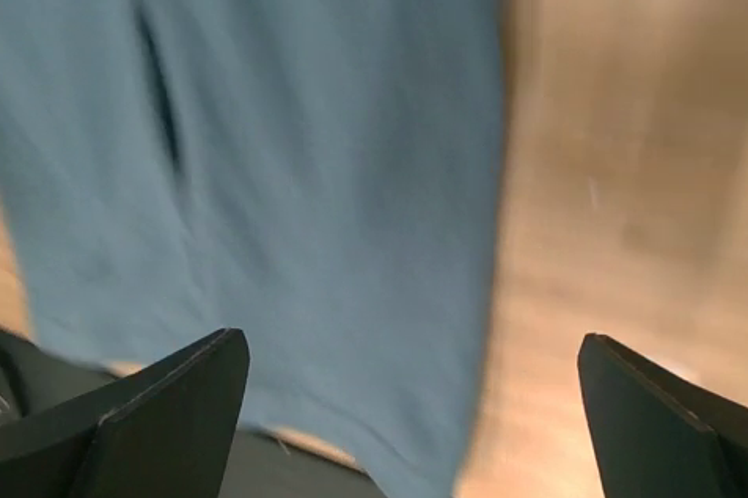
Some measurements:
depth to the cloth at pixel (234, 96) (centimetres): 20.6
required lateral move for the cloth at pixel (234, 96): left
